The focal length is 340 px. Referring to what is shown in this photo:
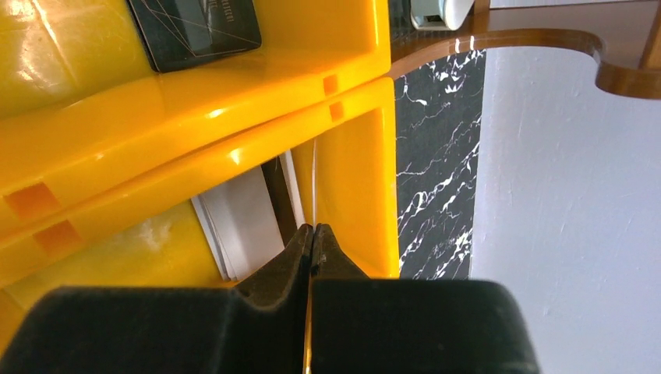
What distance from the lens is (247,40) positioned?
161 millimetres

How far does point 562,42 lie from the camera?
18.9 centimetres

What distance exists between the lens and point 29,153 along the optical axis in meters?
0.082

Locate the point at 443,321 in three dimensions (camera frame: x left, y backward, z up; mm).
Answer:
(-11, -32, -12)

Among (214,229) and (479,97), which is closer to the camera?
(214,229)

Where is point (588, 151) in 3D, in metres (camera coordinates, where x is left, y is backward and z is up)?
(-0.273, -0.354, 0.041)

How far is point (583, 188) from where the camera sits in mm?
375

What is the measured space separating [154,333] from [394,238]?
162 mm

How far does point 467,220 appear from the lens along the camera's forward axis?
0.465 m

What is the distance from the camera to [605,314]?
0.428 m

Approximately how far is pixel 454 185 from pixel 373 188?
0.868 feet

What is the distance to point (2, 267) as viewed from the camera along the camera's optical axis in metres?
0.071

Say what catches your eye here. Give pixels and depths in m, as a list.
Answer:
- black card [195,28]: 0.144 m
- thin card [314,179]: 0.200 m

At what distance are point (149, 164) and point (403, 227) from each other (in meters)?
0.288

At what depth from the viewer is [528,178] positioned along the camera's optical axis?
41.7cm

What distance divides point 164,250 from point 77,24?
4.08 inches

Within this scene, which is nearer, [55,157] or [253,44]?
[55,157]
